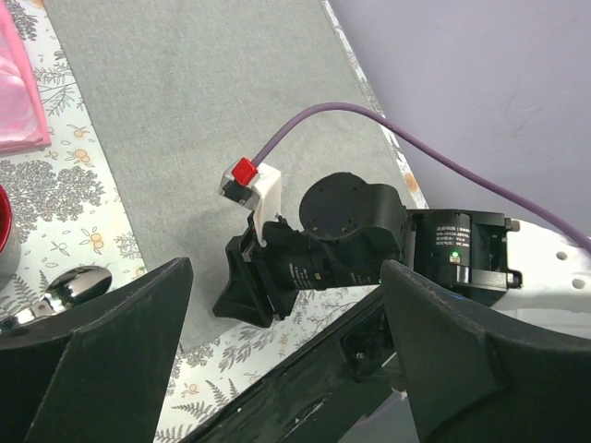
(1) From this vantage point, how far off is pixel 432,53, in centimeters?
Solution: Roughly 65.0 centimeters
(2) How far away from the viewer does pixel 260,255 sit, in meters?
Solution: Roughly 0.331 meters
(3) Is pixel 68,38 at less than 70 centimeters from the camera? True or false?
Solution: True
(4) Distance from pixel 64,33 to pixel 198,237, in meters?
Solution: Roughly 0.285 meters
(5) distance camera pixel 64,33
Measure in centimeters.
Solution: Roughly 41.9 centimeters
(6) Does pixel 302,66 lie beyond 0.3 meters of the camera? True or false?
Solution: True
